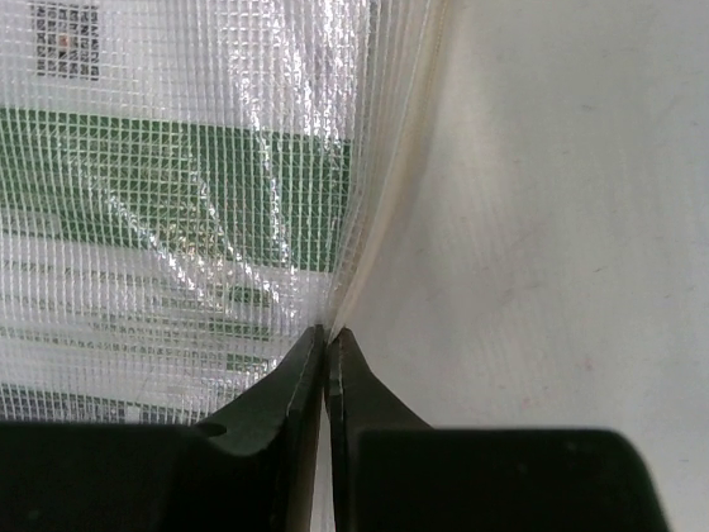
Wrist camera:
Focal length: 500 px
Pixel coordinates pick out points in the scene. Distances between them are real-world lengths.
I'm wondering how far the point at column 79, row 247 is from the point at column 584, row 365. Roughly is fine.
Answer: Approximately 6 inches
The point at column 621, row 250 — depth? Roughly is fine.
Answer: Approximately 5 inches
Please determine how far apart the point at column 161, row 351 and the point at column 332, row 319 are. Roughly is fine.
Answer: Approximately 2 inches
